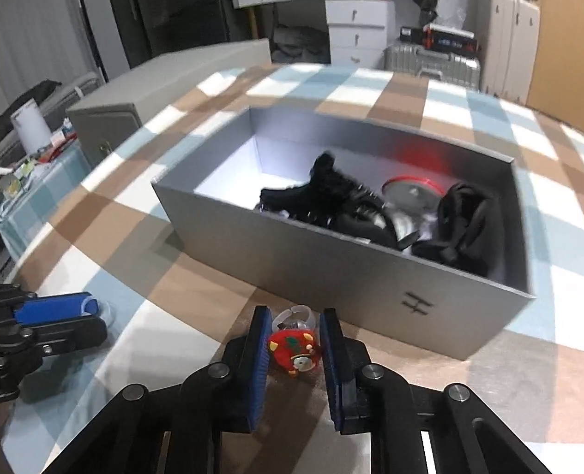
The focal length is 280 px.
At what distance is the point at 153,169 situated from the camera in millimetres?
273

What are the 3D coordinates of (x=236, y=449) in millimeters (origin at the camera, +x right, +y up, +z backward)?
(-26, -98, -103)

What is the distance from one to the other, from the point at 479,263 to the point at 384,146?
90mm

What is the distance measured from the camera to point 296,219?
16.7cm

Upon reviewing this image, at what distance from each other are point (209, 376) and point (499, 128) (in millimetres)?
394

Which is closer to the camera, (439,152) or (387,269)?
(387,269)

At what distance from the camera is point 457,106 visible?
31.6cm

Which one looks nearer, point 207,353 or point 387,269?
point 387,269

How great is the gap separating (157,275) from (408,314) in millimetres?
157

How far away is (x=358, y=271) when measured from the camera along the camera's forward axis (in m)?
0.11

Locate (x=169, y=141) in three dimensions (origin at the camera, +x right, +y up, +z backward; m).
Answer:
(-0.152, 0.118, -0.315)

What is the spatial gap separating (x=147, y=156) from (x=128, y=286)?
0.19m

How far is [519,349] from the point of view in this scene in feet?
0.37

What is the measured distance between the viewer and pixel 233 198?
0.687 ft

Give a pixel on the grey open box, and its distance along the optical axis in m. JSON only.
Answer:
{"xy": [335, 254], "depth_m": 0.106}

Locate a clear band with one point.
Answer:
(311,317)

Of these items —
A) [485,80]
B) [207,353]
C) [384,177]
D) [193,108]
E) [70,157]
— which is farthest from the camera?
[485,80]

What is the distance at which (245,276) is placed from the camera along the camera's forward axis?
160mm

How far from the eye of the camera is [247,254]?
5.52 inches
